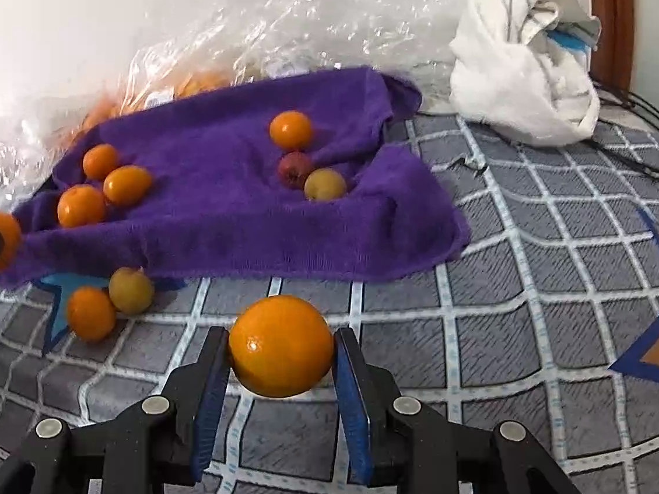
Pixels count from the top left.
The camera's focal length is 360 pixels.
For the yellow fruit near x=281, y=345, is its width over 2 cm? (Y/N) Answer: Y
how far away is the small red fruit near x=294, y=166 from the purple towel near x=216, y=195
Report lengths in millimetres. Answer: 62 mm
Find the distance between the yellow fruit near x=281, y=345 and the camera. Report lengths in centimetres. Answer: 10.4 cm
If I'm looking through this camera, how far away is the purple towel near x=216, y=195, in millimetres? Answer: 254 mm
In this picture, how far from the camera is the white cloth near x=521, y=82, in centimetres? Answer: 18.8 cm
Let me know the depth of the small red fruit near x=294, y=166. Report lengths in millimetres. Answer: 229 mm
